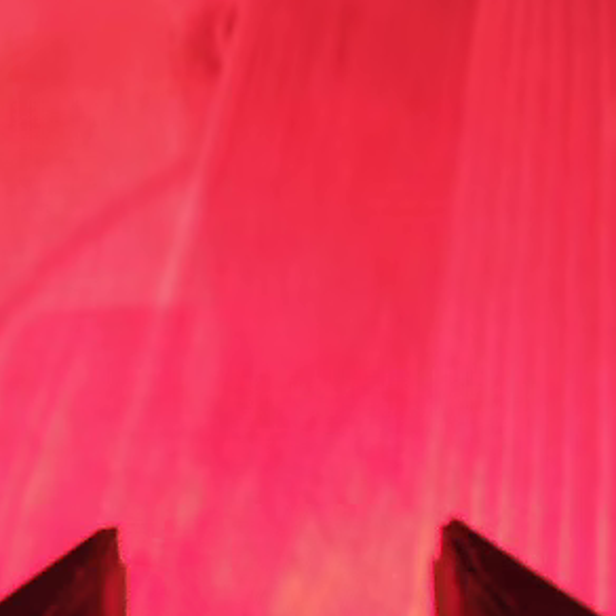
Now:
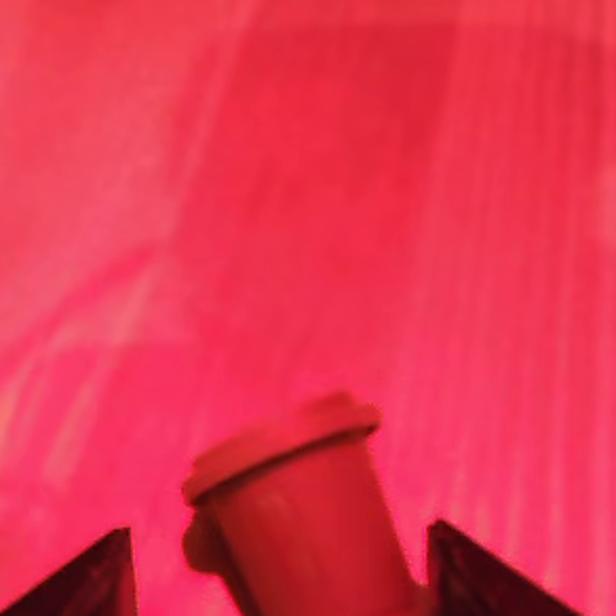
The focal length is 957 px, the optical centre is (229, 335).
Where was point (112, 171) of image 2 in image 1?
[48, 393]
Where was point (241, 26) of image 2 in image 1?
[197, 187]
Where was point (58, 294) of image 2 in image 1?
out of view
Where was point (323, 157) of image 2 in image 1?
[298, 362]
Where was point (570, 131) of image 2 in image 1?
[597, 316]
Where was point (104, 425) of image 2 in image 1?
out of view
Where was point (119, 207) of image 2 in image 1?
[55, 443]
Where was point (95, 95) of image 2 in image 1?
[27, 290]
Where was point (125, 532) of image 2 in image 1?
on the gripper
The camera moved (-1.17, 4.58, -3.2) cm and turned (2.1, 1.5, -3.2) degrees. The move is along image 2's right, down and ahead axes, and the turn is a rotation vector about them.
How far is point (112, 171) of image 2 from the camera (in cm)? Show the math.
Same point in image 1: (48, 393)
Lens distortion: small
With the camera's turn undone = (48, 393) rotated by (-2.1, -1.5, 3.2) degrees = (17, 418)
Shift in y = 418 − 171 = 247 px
Pixels from centre = 418 − 335 = 83 px
Depth = (focal length × move down − pixels from centre × move ahead) / shift = (957 × 4.58 − 83 × (-3.2)) / 247 = (4383.06 − (-265.6)) / 247 = 4648.66 / 247 = 18.8 cm
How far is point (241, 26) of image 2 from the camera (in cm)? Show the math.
Same point in image 1: (197, 187)
Lens distortion: small
With the camera's turn undone = (197, 187) rotated by (-2.1, -1.5, 3.2) degrees = (179, 220)
Shift in y = 220 − 26 = 194 px
Pixels from centre = 220 − 335 = -115 px
Depth = (focal length × move down − pixels from centre × move ahead) / shift = (957 × 4.58 − (-115) × (-3.2)) / 194 = (4383.06 − 368) / 194 = 4015.06 / 194 = 20.7 cm
